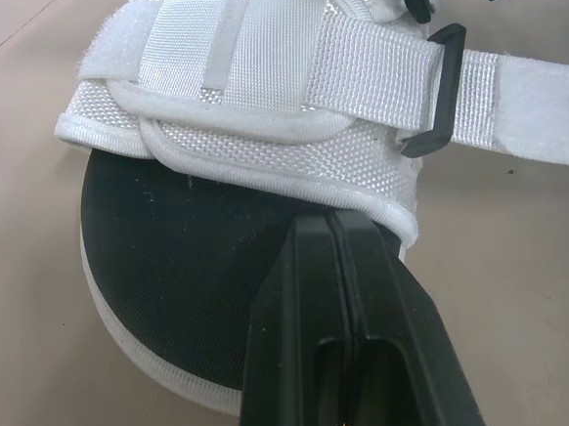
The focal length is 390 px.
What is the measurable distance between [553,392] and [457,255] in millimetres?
39

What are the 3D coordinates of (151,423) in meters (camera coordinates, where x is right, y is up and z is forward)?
(-0.029, -0.046, 0.086)

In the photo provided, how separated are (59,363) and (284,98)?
0.087 m

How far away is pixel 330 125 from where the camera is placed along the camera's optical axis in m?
0.097

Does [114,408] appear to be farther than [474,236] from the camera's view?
No

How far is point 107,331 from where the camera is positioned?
0.323 feet

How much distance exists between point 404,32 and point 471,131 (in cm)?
3.8

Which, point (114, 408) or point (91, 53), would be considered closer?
point (114, 408)

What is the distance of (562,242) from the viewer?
0.370 feet

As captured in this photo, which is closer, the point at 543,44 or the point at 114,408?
the point at 114,408

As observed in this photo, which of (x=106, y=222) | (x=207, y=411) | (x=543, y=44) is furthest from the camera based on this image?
(x=543, y=44)

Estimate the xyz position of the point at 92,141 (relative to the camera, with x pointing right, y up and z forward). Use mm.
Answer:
(-56, 21, 113)

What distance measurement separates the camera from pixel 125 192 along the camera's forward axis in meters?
0.110

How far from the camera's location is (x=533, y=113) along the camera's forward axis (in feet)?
0.307

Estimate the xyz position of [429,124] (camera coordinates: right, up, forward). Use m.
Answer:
(0.036, 0.022, 0.094)

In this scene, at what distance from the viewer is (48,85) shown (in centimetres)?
17.2

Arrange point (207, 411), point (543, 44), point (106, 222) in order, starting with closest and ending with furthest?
point (207, 411)
point (106, 222)
point (543, 44)

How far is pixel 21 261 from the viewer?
0.116 meters

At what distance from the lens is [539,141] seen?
0.303 ft

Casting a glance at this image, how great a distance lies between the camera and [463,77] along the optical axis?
95 mm

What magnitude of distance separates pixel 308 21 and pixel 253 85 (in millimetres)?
22

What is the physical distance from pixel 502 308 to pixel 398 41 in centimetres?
7.6
